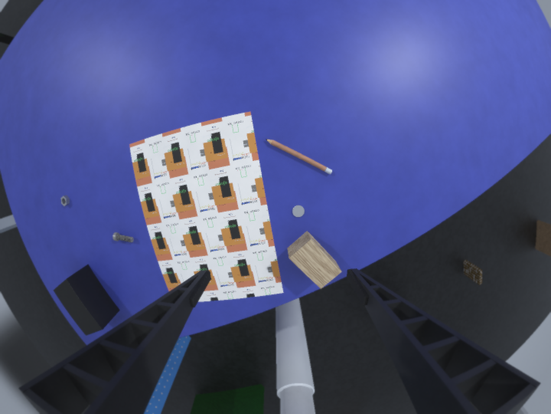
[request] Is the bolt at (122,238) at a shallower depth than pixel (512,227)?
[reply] yep
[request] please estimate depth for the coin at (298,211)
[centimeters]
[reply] Approximately 34.7 cm.
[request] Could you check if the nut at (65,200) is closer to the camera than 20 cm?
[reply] nope
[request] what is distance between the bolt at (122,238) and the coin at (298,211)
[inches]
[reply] roughly 12.2 in
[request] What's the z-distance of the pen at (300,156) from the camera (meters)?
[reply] It's 0.324 m away.
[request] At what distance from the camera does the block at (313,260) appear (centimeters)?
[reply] About 32.4 cm from the camera.
